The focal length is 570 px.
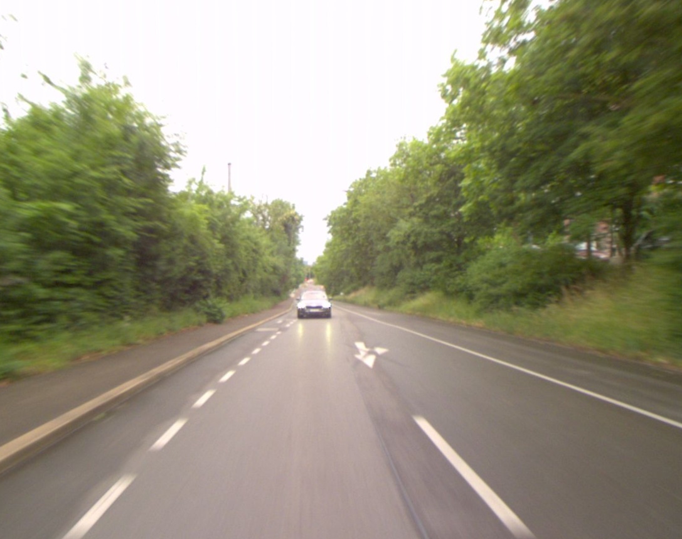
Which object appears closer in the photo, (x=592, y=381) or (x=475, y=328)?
(x=592, y=381)

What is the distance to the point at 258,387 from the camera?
935 centimetres

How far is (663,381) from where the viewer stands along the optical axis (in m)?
11.1

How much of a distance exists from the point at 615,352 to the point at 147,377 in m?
10.3

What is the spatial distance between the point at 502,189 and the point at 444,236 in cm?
1245

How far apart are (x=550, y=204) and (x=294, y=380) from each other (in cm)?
1060

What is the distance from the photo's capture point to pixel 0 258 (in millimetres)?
9340

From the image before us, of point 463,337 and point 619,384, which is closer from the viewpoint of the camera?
point 619,384

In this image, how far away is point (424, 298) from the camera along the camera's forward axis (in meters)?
34.7

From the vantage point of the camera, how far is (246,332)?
1975 cm

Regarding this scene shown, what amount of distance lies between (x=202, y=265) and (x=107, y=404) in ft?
49.1

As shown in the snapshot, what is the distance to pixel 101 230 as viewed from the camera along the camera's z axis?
1312 cm

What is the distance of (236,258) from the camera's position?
94.8 ft

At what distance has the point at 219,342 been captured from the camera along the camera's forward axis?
16.0m

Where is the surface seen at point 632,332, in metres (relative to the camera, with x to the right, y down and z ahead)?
(6.70, 1.50, 13.78)

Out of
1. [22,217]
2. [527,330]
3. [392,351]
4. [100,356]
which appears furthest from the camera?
[527,330]

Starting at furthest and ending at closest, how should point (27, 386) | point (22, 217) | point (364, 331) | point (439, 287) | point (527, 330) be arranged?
1. point (439, 287)
2. point (364, 331)
3. point (527, 330)
4. point (22, 217)
5. point (27, 386)

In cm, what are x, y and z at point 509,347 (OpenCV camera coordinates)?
(455, 218, 1601)

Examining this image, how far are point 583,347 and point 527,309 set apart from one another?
5.91 metres

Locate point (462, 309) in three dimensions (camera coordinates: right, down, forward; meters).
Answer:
(5.92, 2.01, 28.93)

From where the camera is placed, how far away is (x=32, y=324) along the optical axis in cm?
1032

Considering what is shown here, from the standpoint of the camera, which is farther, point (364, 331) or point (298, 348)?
point (364, 331)

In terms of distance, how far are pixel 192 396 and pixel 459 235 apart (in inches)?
974
